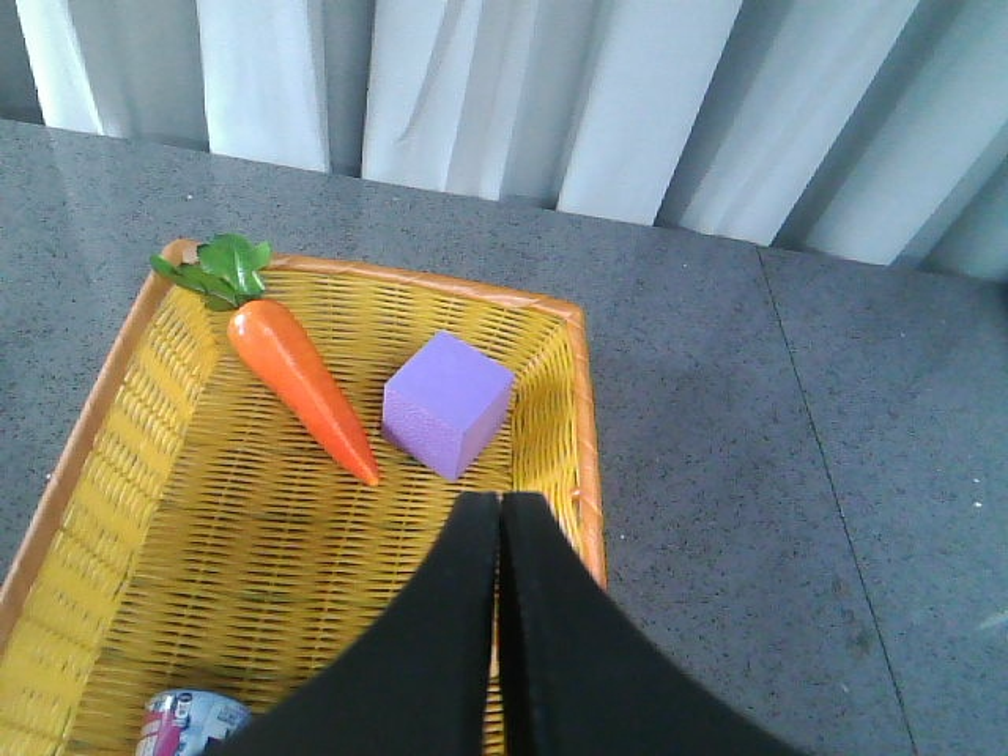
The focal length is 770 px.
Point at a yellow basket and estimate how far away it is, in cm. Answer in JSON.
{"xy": [200, 552], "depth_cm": 44.6}
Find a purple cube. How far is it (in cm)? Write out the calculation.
Position in the image: (449, 394)
Endpoints: (411, 453), (479, 351)
Apparent size = sqrt((479 - 411)**2 + (453 - 351)**2) = 123 px
Actual size ~ 7.9 cm
Depth = focal length * actual size / apparent size = 770 * 7.9 / 123 = 49.5 cm
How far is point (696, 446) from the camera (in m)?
0.584
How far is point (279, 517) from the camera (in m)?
0.470
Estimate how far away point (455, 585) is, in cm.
8.5
